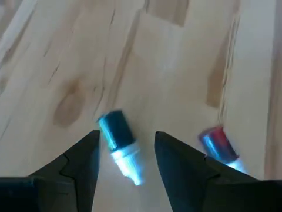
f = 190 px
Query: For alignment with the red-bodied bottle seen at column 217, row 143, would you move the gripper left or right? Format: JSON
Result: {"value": "right"}
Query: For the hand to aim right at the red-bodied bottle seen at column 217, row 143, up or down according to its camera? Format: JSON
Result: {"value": "down"}
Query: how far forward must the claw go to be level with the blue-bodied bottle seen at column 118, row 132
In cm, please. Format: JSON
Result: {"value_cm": 1.5}
